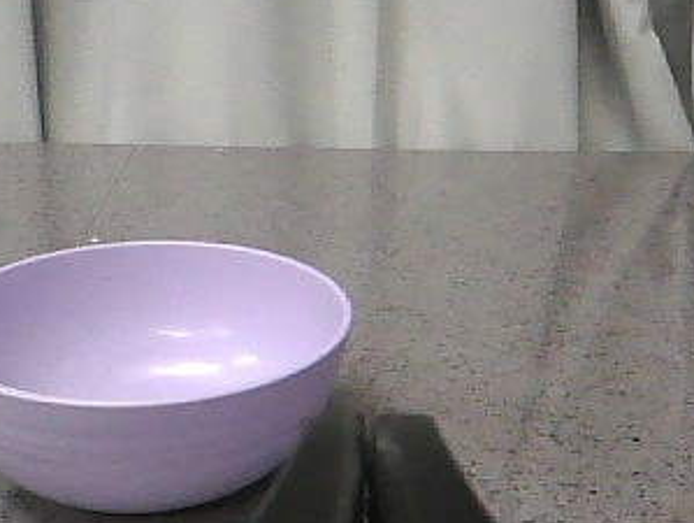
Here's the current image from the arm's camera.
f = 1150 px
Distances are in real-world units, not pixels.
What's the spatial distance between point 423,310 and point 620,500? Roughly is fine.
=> 17 centimetres
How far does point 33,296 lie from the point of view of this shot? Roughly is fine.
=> 42 centimetres
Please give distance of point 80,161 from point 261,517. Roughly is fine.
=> 70 centimetres
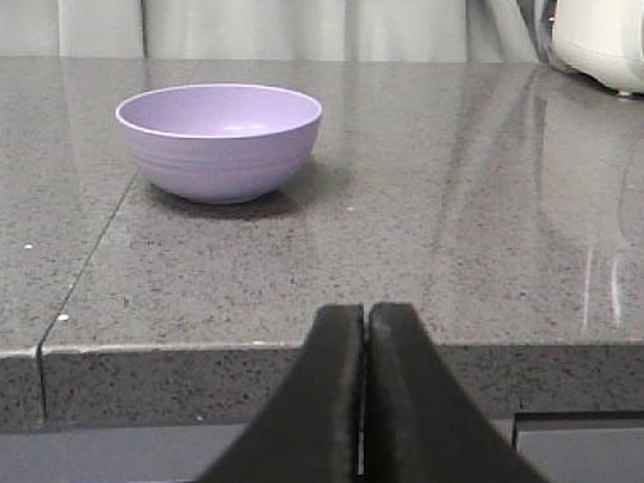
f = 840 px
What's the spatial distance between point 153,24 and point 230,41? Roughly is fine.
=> 9 centimetres
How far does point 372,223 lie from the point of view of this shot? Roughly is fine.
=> 54 centimetres
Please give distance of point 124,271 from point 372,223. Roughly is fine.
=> 15 centimetres
